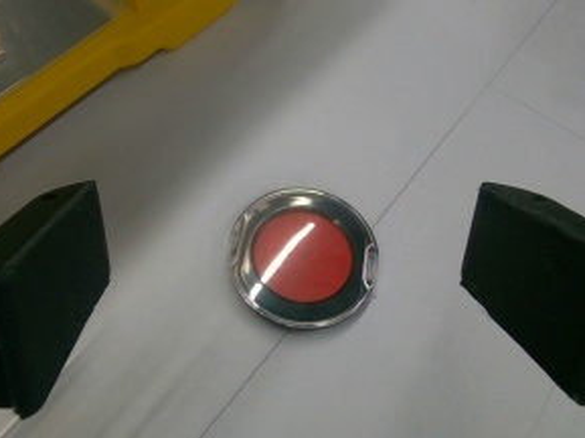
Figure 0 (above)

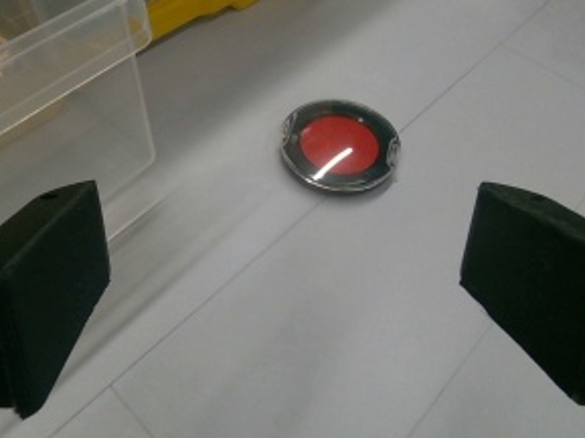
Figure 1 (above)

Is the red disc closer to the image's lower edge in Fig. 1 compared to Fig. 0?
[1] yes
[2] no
2
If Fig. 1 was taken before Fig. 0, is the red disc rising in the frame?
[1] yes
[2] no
2
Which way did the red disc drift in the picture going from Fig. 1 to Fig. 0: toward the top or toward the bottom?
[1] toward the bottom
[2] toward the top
1
